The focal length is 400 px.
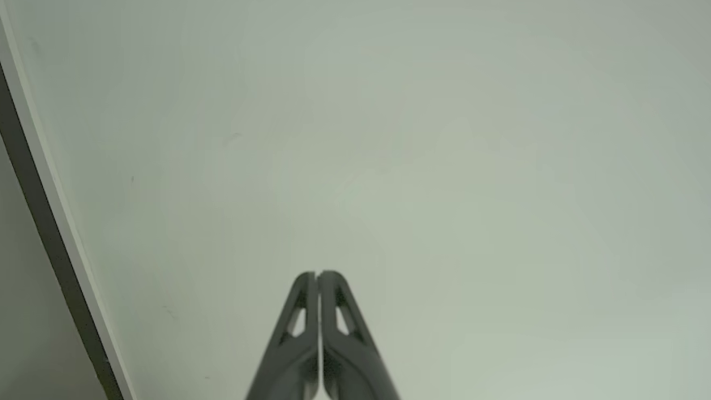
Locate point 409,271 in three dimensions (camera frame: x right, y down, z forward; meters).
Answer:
(0.100, 0.133, 0.742)

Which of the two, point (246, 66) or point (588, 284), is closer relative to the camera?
point (246, 66)

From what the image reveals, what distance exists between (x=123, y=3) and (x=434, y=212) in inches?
21.98

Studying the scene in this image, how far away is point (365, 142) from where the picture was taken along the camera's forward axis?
0.640 meters

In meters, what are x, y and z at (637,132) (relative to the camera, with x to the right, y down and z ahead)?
(0.439, -0.103, 0.678)

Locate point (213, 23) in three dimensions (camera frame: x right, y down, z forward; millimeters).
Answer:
(-195, -241, 555)

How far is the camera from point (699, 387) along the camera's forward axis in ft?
3.067

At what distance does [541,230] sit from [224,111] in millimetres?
571

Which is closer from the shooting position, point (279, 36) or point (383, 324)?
point (279, 36)

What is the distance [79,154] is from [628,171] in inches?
35.31

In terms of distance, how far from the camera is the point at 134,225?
2.150ft

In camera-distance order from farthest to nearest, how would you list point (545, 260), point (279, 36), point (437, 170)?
point (545, 260) > point (437, 170) > point (279, 36)

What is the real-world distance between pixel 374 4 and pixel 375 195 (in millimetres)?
274

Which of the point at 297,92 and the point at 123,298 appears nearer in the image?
the point at 297,92

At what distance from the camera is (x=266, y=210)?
2.191 feet

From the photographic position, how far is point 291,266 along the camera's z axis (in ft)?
2.338

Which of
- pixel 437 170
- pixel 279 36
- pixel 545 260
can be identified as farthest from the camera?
pixel 545 260

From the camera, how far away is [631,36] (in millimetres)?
621

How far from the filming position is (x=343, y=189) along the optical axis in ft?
2.185

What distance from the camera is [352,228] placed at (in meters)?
0.695

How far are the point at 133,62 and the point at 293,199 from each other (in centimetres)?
30.9

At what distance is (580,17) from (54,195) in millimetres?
844

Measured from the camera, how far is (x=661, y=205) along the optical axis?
28.98 inches
